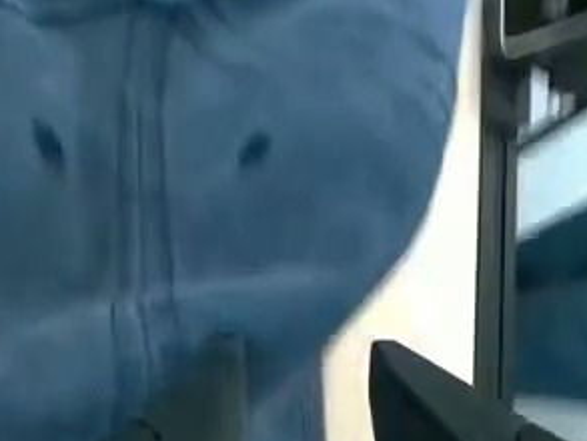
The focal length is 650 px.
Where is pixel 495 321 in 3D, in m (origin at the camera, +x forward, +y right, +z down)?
(0.237, 0.072, 0.037)

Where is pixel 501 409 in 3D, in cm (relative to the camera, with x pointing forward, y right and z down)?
(8.0, 2.5, 2.3)

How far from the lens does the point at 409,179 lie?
12.9 cm

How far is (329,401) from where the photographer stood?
19.4cm

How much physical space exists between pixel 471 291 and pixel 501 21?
99mm

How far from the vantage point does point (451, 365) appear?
223 millimetres

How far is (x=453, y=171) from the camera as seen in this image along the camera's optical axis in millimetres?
234

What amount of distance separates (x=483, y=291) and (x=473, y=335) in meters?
0.016

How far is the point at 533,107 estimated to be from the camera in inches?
9.83

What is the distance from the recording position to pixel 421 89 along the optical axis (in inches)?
5.30

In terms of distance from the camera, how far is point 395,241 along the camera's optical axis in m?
0.126

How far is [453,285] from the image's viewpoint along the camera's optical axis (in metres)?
0.228

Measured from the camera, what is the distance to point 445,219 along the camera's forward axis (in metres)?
0.230

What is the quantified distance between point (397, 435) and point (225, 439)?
28mm

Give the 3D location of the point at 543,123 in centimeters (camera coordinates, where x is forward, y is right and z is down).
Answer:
(25.4, 9.5, -3.7)
